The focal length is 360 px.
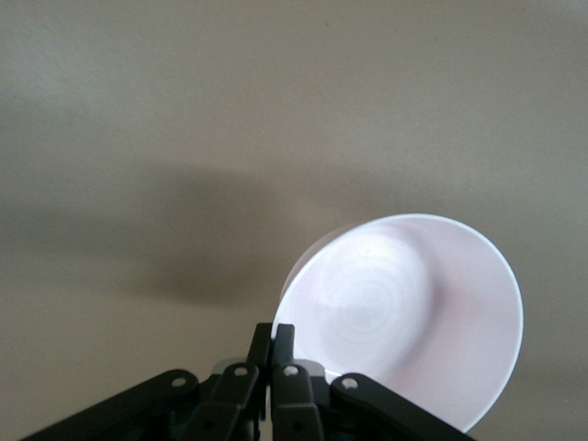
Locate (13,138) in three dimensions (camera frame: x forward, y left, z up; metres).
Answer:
(0.270, 0.217, 0.066)

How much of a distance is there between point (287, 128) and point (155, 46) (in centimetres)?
11.9

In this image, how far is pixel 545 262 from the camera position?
0.38m

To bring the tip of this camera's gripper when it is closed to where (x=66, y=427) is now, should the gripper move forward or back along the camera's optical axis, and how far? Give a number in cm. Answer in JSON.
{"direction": "back", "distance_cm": 7.2}

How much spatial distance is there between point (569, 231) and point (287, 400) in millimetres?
405

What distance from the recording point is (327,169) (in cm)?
32.0

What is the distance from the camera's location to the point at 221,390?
0.359 ft

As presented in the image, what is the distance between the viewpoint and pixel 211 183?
0.999 feet

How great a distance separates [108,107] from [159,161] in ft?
0.18

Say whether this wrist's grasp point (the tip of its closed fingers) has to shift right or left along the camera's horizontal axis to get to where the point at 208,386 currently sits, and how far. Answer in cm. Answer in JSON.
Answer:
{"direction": "left", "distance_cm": 1.9}

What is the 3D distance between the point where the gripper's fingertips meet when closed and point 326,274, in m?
0.05

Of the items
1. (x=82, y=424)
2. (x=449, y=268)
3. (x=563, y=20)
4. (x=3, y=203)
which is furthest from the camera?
(x=563, y=20)

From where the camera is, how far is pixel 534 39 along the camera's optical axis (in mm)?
325

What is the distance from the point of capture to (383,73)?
309 millimetres

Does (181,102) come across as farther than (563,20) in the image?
No

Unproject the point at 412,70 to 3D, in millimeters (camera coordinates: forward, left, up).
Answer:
(312, -102, 136)

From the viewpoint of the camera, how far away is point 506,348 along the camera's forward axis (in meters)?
0.17

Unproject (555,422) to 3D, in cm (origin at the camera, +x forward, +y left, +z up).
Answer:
(43.6, -31.8, -24.3)

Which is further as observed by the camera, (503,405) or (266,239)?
(503,405)

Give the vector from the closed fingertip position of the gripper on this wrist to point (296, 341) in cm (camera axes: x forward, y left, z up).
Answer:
(2.5, -1.0, 0.0)

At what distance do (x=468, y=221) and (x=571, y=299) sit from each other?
0.557 feet

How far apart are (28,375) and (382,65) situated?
414mm

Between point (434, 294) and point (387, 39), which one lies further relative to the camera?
point (387, 39)

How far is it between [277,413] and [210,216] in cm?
23.6

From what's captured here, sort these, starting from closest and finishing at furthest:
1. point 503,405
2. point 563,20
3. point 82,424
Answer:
point 82,424, point 563,20, point 503,405

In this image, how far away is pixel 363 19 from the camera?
0.969ft

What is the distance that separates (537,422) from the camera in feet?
1.41
